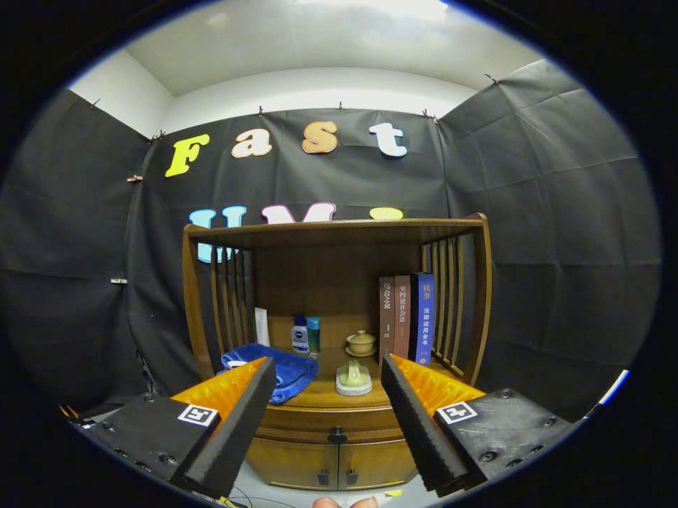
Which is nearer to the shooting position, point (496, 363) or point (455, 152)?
point (496, 363)

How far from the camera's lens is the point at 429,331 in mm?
494

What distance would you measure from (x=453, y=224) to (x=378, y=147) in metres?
0.898

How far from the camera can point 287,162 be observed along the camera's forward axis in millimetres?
1024

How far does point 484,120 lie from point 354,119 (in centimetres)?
70.3

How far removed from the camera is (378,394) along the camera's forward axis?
0.386 metres

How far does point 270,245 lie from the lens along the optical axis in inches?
22.41

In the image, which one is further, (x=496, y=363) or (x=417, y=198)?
(x=417, y=198)

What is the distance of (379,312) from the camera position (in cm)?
52.5

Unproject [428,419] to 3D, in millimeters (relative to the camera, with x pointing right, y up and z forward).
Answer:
(37, -74, 63)

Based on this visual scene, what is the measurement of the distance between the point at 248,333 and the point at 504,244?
3.345 ft

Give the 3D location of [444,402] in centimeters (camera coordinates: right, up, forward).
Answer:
(4.9, -7.6, 7.5)

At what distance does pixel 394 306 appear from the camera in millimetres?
521

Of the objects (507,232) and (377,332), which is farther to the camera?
(507,232)

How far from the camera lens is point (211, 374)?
1.160ft

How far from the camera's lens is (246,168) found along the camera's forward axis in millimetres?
1011

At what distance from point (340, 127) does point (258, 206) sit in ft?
2.128

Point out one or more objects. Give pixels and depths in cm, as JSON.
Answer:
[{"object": "shallow brown wooden drawer", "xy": [335, 420], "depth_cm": 32.6}, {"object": "wooden countertop", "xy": [313, 395], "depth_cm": 38.7}]
